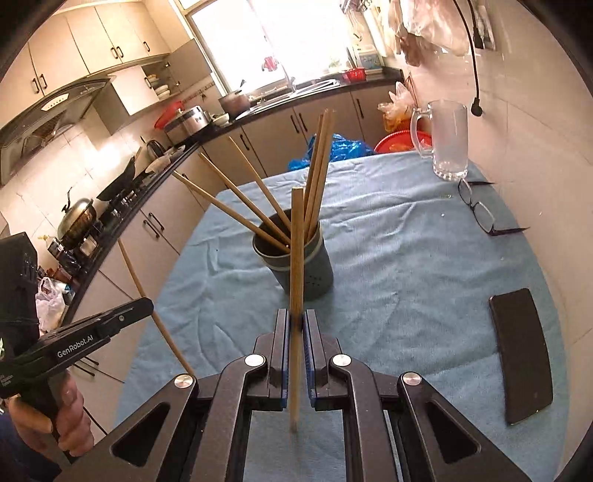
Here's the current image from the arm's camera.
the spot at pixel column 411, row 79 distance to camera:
30 in
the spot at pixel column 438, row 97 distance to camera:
23 in
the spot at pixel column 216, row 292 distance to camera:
15 in
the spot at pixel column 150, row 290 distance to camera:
38 in
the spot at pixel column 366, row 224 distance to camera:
14 in
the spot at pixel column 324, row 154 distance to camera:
8 in
